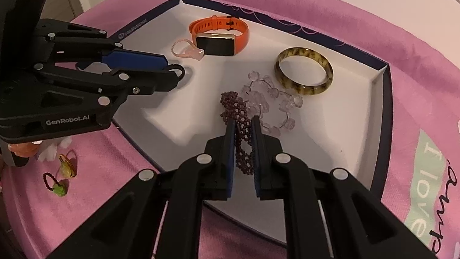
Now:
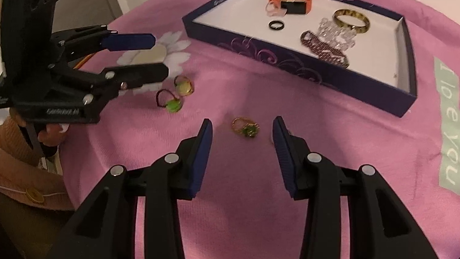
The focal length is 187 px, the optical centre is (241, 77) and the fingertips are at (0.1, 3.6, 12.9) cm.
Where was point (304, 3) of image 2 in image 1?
[232, 40]
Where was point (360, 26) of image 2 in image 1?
[314, 85]
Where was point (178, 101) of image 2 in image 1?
[60, 186]
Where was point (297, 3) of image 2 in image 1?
[221, 40]
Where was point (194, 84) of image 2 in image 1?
[76, 166]
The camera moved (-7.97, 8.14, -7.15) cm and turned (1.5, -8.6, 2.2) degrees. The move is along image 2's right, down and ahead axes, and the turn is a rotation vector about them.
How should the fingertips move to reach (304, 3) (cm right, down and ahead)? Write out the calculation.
Same point in image 1: (232, 40)
Lens distortion: too large to triangulate
Estimated depth: about 25.9 cm
Right of the camera: about 9.7 cm
Down from the camera: about -11.3 cm
From the fingertips = (right, down, depth) - fingertips = (9.7, -11.3, 25.9) - (0.1, 3.6, 12.9) = (9.6, -14.9, 13.0) cm
Would closing now pinch that exact spot? no
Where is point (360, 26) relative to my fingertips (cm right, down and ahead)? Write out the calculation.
Same point in image 1: (314, 85)
Lens distortion: too large to triangulate
Estimated depth: about 22.0 cm
Right of the camera: about 17.0 cm
Down from the camera: about -7.3 cm
From the fingertips = (right, down, depth) - fingertips = (17.0, -7.3, 22.0) - (0.1, 3.6, 12.9) = (16.9, -10.9, 9.1) cm
Would closing now pinch that exact spot? no
